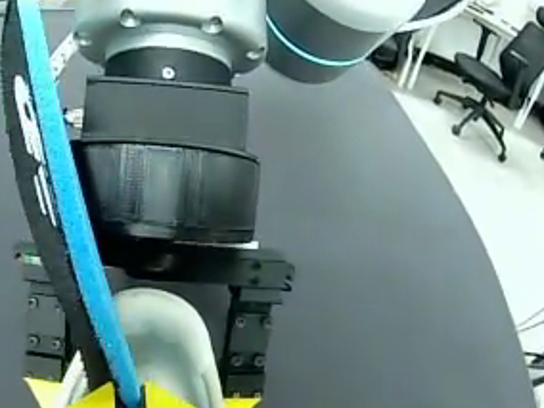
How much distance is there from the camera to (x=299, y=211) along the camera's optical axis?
0.38 meters

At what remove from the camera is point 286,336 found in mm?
283

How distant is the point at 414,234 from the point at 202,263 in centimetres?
29.8

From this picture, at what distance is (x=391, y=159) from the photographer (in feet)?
1.62

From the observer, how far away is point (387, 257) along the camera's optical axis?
14.63 inches

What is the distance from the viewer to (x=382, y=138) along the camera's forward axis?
524 millimetres

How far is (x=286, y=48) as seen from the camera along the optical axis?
0.28 m

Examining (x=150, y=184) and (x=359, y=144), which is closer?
(x=150, y=184)

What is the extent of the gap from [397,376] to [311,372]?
0.08 m

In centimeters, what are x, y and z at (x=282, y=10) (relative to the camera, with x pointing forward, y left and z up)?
(24.1, -1.5, 12.2)

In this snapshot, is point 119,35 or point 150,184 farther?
point 119,35

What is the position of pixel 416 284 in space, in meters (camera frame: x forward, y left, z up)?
(0.360, -0.140, -0.070)

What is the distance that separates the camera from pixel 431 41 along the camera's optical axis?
3183 millimetres

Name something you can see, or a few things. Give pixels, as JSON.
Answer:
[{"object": "insole", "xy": [45, 171]}]

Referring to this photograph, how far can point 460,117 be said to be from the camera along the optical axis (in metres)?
2.75

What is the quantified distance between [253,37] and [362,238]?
0.25 m

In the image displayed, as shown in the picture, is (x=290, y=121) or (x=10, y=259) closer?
(x=10, y=259)

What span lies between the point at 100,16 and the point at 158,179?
8.3 cm
